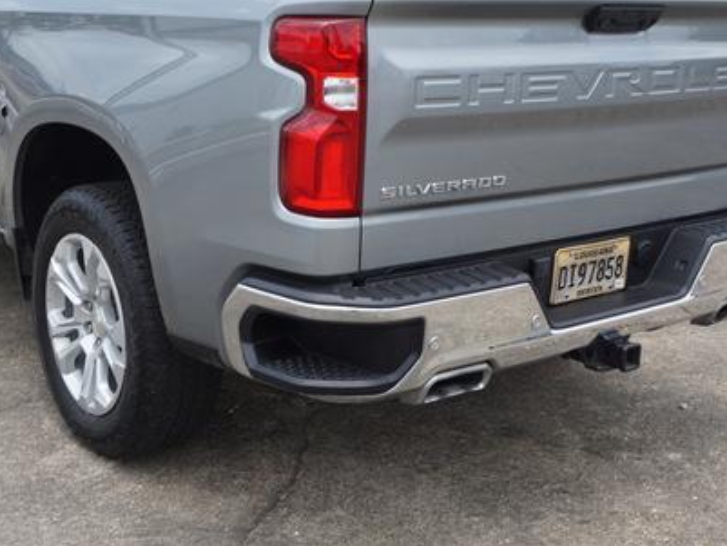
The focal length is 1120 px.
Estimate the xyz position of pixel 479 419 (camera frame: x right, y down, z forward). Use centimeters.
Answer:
(39, 49, 388)

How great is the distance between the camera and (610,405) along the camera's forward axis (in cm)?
407

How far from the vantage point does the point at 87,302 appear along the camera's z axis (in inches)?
134

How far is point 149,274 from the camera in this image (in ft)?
10.0

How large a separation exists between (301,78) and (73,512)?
1.42 meters

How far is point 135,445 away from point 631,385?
76.2 inches

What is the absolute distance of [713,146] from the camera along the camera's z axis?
3.50 metres

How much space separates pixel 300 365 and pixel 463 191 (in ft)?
1.93

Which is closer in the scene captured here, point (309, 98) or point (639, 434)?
point (309, 98)

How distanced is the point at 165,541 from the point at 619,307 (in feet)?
4.54

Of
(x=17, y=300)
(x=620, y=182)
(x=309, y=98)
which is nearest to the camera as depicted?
(x=309, y=98)

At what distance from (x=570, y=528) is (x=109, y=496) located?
129 cm

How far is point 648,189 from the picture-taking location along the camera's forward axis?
3303 mm

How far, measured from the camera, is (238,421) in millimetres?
3751

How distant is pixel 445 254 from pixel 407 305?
0.84 ft

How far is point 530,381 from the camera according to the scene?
425 cm

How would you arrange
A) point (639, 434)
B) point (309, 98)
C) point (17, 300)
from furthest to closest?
point (17, 300)
point (639, 434)
point (309, 98)

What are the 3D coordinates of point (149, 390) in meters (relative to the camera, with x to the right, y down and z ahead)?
(-0.60, 0.33, 3.13)

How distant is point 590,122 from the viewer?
3.05 meters

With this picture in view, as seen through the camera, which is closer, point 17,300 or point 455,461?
point 455,461

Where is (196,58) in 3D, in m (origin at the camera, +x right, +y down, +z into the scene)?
(-0.42, -0.54, 2.77)

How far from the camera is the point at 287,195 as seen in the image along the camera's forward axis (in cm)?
258

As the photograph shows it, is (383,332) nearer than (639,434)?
Yes
